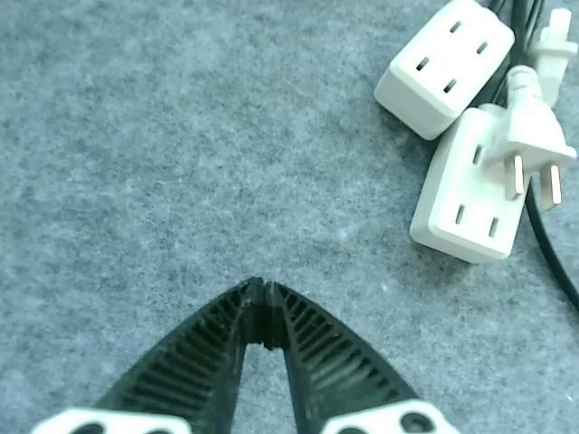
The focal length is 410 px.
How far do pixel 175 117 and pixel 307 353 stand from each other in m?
0.097

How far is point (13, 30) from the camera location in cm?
14.9

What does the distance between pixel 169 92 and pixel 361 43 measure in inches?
2.94

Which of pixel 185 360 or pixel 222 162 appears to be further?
pixel 222 162

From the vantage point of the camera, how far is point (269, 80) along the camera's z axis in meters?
0.152

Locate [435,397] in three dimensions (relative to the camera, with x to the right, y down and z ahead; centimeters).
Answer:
(4.5, 6.0, 13.7)

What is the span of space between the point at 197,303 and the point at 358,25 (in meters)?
0.120

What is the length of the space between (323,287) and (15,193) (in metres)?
0.110

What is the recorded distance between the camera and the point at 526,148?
4.82 inches

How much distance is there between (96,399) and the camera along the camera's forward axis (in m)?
0.130

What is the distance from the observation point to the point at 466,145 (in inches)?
5.31

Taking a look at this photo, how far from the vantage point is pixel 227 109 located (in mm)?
149

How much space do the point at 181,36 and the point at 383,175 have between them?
9.1 cm

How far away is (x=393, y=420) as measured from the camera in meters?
0.072

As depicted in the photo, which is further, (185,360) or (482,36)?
(482,36)

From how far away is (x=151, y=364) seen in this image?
0.089 m

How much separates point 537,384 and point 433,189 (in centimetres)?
7.6

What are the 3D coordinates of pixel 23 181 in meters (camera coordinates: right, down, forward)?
(-0.095, -0.012, 0.140)

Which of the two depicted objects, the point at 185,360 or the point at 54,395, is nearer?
the point at 185,360

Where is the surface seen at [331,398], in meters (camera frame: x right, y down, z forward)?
(0.006, 0.036, 0.082)

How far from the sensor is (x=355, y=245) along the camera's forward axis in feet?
0.472
